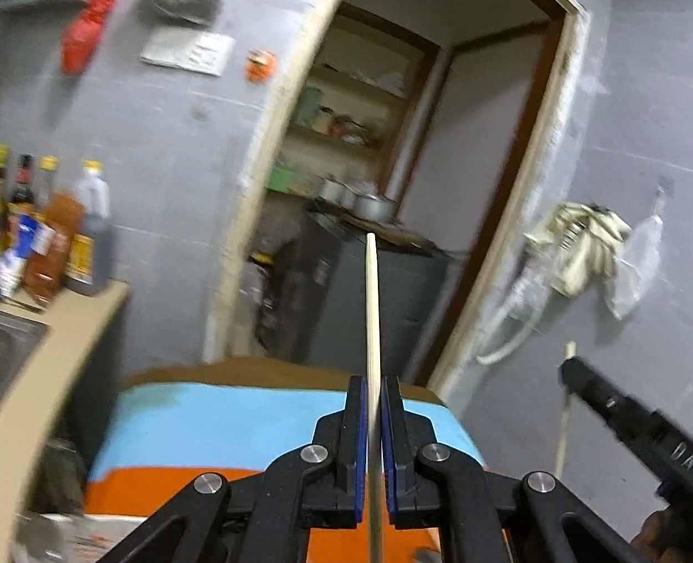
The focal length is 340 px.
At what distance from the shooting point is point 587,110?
0.780m

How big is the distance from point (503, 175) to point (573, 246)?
1.083ft

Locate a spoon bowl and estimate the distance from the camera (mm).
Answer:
(429, 562), 275 mm

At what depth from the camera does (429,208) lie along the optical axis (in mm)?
1646

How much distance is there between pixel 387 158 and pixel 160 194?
1.590 m

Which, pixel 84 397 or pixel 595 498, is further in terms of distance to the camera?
pixel 84 397

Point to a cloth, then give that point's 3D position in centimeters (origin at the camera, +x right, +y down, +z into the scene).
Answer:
(222, 428), at (-15.7, 18.0, 37.9)

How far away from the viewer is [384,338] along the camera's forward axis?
1.374 metres

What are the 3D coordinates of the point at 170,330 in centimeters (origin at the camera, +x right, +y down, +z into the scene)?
(-41.4, 11.0, 72.0)

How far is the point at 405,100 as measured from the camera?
185.8cm

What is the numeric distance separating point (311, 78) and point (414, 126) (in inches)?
27.01

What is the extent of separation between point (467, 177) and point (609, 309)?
0.896 meters

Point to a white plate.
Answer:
(44,562)

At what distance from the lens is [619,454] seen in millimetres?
540

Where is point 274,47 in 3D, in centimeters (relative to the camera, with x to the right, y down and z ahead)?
(-15.2, -47.0, 56.0)

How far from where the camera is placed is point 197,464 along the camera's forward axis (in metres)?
0.314

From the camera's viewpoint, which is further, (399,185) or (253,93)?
(399,185)

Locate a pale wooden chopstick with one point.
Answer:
(370,310)

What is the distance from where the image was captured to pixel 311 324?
4.289 feet

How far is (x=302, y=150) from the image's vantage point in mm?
1940

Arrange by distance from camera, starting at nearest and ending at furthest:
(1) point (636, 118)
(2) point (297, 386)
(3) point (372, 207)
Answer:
1. (2) point (297, 386)
2. (1) point (636, 118)
3. (3) point (372, 207)
